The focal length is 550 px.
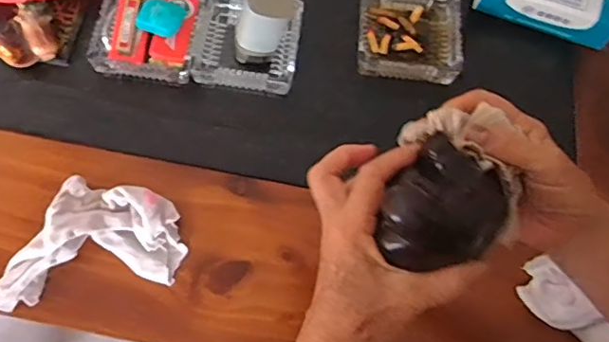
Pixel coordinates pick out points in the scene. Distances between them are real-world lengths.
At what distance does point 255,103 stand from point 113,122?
0.168 m

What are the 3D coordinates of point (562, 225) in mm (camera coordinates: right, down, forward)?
(169, 35, 384)

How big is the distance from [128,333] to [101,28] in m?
0.346

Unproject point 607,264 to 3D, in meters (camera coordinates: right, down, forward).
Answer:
(0.201, 0.061, 0.394)

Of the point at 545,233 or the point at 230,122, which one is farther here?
the point at 230,122

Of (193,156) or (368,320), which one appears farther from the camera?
(193,156)

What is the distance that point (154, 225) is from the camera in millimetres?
558

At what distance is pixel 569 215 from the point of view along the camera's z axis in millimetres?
378

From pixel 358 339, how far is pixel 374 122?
37.6 centimetres

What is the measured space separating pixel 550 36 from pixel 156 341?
0.576 metres

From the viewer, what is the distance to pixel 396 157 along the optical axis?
1.181 ft

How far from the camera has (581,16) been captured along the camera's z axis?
659 mm

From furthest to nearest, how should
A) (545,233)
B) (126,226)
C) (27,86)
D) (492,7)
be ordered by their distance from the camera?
(492,7)
(27,86)
(126,226)
(545,233)

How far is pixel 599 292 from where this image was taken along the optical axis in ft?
1.335

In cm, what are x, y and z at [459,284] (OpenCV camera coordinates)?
(8.8, 6.5, 33.4)

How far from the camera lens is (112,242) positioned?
1.837 feet

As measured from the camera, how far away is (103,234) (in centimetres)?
55.8

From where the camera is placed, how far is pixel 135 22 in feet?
2.017

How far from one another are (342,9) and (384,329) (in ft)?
1.487

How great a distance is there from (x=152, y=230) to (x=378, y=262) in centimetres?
29.7

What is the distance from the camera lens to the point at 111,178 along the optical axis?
60.1 centimetres

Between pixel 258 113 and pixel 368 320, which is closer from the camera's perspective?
pixel 368 320

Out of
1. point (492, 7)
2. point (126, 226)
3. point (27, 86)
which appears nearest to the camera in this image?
point (126, 226)
